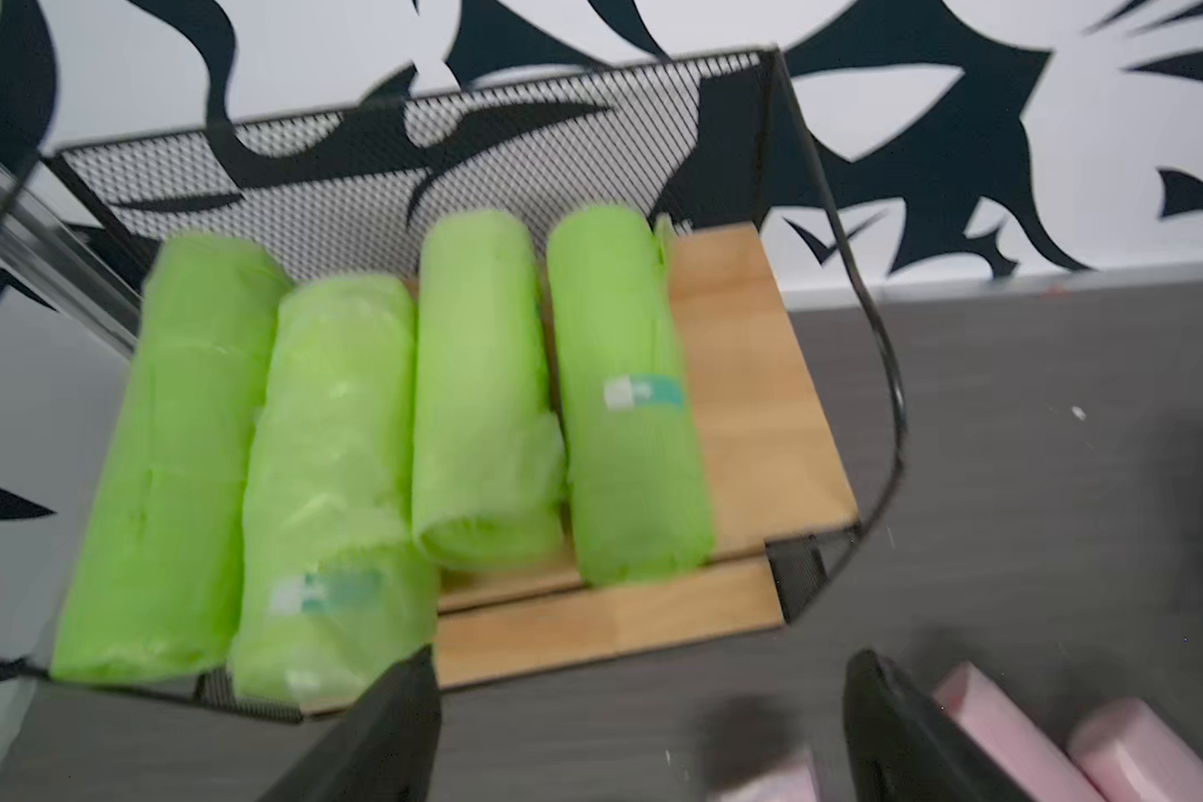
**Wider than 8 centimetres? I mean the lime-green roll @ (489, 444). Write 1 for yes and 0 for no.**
0

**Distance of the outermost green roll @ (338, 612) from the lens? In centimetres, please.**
The depth of the outermost green roll @ (338, 612) is 15.8 centimetres.

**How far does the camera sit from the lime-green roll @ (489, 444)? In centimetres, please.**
The camera sees the lime-green roll @ (489, 444) at a depth of 18.0 centimetres.

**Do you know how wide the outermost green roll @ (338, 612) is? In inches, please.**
The span of the outermost green roll @ (338, 612) from edge to edge is 2.0 inches.

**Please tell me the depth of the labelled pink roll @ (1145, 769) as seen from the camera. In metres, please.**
Along the camera's viewing axis, the labelled pink roll @ (1145, 769) is 0.267 metres out.

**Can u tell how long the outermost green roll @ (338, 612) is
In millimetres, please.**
The maximum extent of the outermost green roll @ (338, 612) is roughly 135 millimetres.

